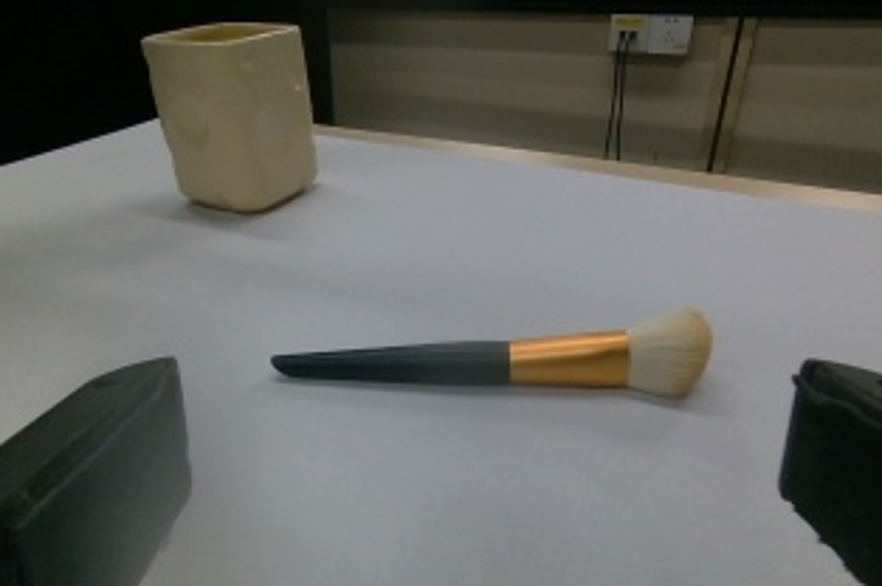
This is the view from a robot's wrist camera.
If the makeup brush at column 649, row 359 were shoved sideways into the cup at column 226, row 66, which side of the makeup brush at column 649, row 359 would take the hit, right or left, as the camera sees it?
=> left
Starting at the middle of the photo, does the path to the makeup brush at column 649, row 359 head away from or towards the left border?
=> away from
To have a horizontal scan of the image reach the cup at column 226, row 66 before the gold ferrule at column 584, row 359, should it begin at the left or right edge?
=> left
